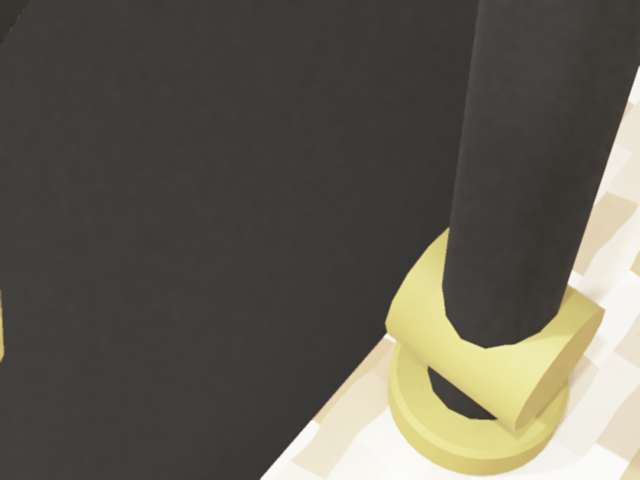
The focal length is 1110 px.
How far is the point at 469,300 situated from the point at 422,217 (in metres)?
1.22

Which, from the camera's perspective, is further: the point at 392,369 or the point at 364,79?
the point at 364,79

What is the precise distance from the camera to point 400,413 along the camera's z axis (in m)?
0.71

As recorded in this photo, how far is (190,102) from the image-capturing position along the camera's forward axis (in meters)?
1.94

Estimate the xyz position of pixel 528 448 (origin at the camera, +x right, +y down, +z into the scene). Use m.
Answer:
(0.131, 0.131, 0.696)

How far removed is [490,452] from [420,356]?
8.1 cm

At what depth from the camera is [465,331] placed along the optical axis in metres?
0.62

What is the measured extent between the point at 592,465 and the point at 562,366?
11.1cm

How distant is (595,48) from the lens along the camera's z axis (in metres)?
0.41

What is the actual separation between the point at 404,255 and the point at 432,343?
1.12 m

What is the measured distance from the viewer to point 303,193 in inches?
72.00

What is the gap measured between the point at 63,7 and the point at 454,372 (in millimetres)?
1610

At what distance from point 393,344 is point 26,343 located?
1020mm

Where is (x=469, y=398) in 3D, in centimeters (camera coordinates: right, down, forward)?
(9.2, 9.8, 68.3)

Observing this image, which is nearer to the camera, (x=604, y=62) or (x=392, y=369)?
(x=604, y=62)

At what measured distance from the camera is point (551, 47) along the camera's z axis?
1.347 feet

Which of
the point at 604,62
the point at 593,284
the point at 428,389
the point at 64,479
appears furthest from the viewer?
the point at 64,479

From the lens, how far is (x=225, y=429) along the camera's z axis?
5.209 ft

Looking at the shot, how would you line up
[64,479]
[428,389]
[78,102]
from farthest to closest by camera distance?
[78,102] > [64,479] > [428,389]

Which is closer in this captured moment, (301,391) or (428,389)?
(428,389)

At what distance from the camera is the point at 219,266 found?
5.726 feet

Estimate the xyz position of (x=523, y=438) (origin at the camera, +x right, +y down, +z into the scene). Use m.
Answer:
(0.128, 0.125, 0.696)

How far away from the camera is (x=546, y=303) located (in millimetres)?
586
